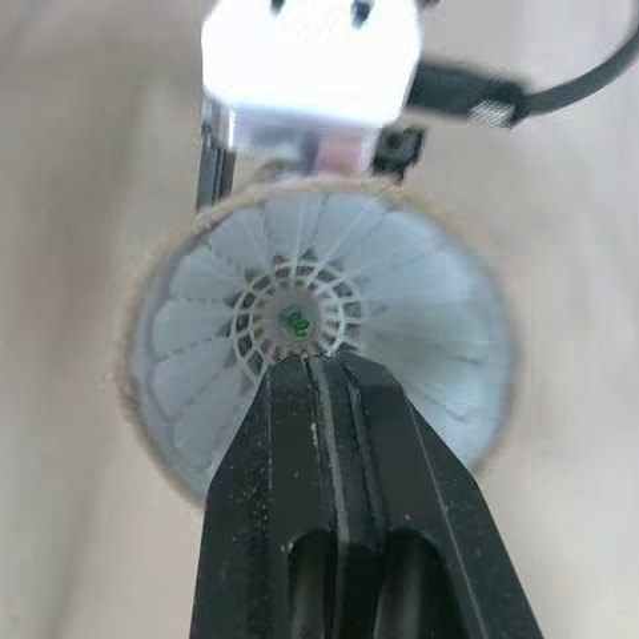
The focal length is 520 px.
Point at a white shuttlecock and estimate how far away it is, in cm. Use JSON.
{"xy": [304, 272], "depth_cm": 12.4}
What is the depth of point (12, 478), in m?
0.193
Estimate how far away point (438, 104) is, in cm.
11.7
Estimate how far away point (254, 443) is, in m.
0.067
